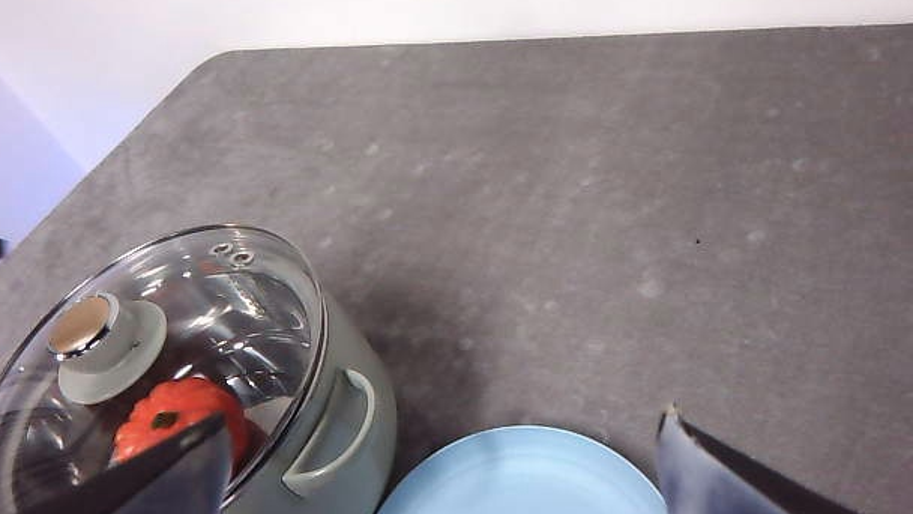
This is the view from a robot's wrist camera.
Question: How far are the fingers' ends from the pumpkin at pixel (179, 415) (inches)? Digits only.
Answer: 13.8

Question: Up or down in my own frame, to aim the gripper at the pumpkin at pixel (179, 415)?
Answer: down

